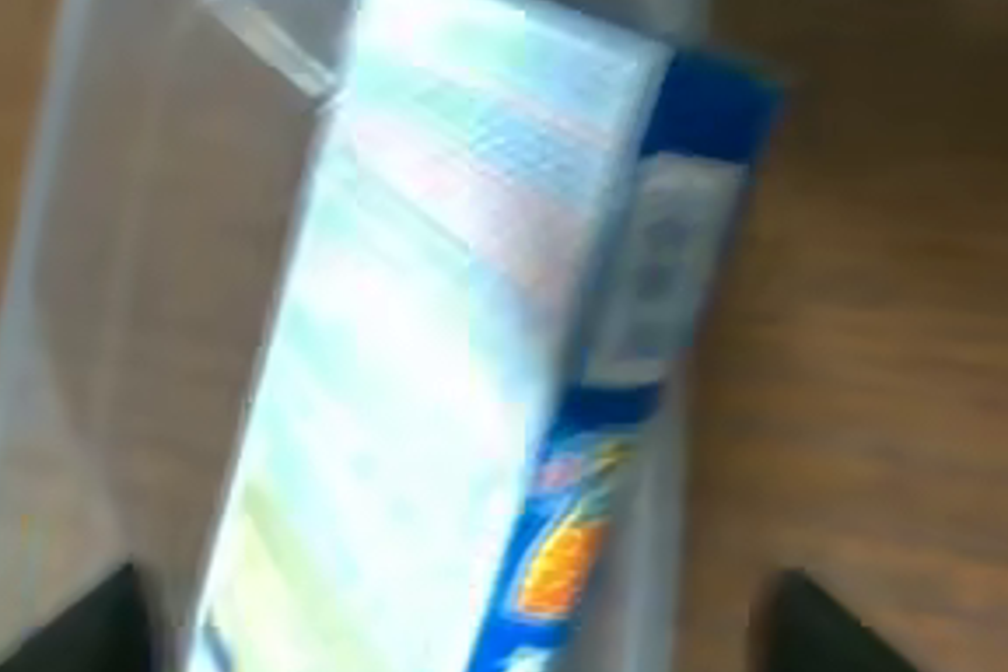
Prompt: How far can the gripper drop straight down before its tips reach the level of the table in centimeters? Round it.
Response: 19

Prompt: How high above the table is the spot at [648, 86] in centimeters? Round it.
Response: 12

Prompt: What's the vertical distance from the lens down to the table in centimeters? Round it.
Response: 29

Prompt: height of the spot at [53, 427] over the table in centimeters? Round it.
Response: 8

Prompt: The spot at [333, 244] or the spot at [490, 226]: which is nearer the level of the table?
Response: spot at [333, 244]

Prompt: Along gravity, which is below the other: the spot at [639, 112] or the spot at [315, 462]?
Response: spot at [315, 462]

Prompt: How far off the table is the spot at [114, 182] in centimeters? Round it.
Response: 9

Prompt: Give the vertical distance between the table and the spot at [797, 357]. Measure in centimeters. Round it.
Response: 0

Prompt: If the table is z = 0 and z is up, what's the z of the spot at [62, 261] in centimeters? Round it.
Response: 10

